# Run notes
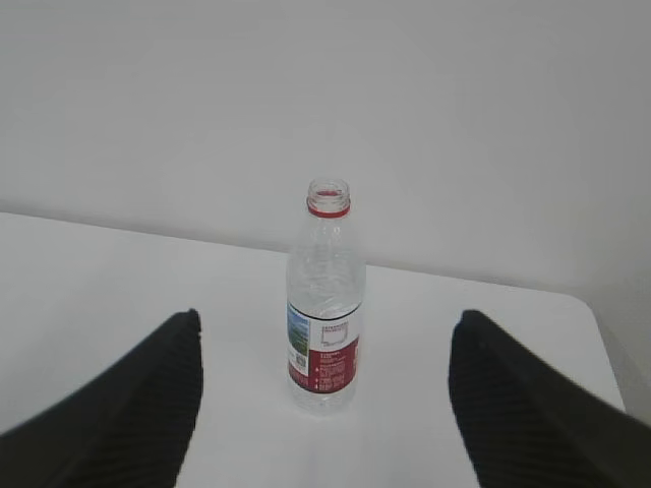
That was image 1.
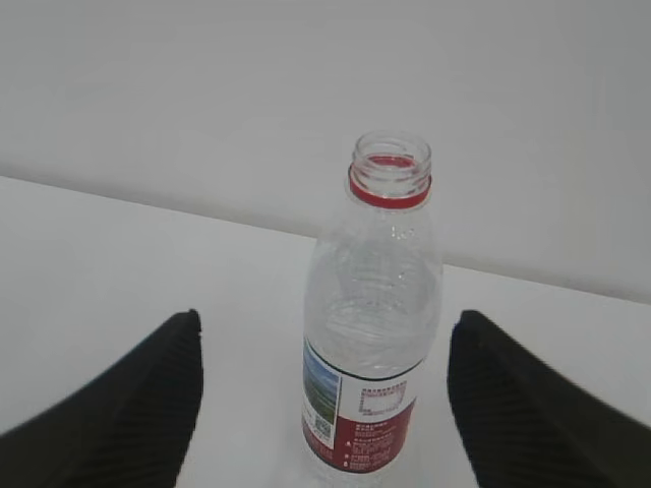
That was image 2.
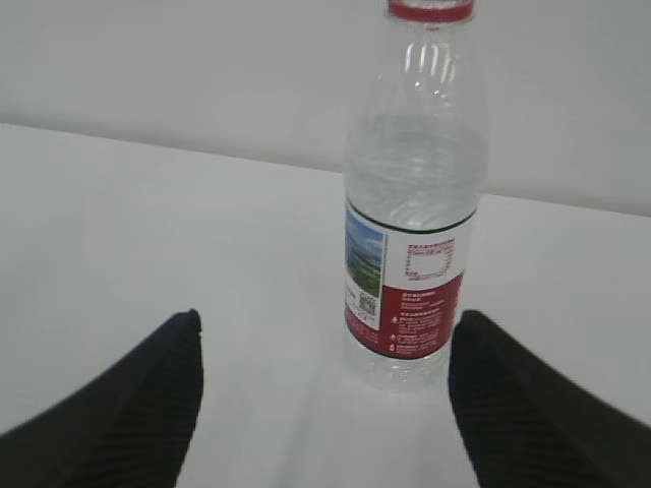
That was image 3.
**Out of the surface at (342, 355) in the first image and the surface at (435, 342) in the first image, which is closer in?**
The surface at (342, 355) in the first image

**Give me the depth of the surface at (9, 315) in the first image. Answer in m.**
0.548 m

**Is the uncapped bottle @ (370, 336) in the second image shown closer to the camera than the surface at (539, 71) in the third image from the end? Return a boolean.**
True

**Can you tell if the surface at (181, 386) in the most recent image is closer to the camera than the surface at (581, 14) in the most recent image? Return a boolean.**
True

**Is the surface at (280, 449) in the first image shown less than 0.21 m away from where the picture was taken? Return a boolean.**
False

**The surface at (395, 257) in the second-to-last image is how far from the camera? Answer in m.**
0.204 m

